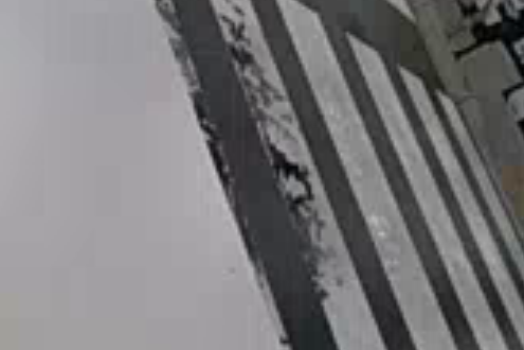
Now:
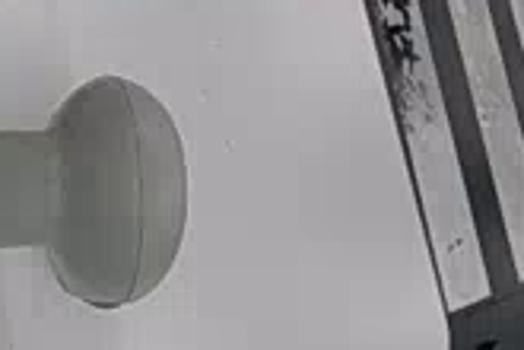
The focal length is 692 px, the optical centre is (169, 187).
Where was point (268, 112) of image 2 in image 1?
out of view
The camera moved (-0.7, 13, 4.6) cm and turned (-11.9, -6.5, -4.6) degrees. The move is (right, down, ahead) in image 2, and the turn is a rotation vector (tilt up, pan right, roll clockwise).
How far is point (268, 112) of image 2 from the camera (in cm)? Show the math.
In image 1: out of view, so can't triangulate
Depth: about 41.7 cm
